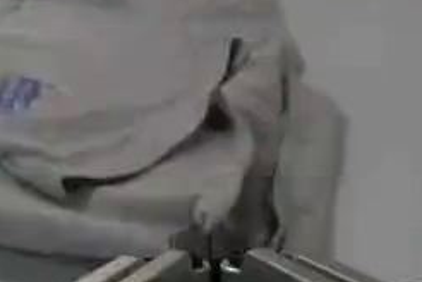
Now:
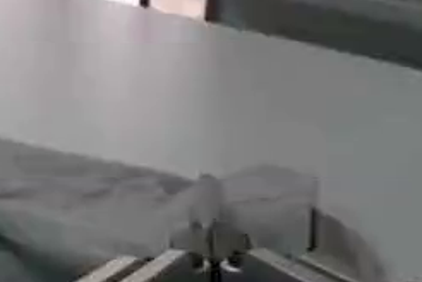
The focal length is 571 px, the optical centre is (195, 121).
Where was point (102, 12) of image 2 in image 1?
out of view
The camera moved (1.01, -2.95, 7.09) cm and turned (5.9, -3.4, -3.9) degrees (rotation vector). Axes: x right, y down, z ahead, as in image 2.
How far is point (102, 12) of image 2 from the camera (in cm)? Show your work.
Same point in image 1: out of view, so can't triangulate
Depth by eye ≈ 65.2 cm
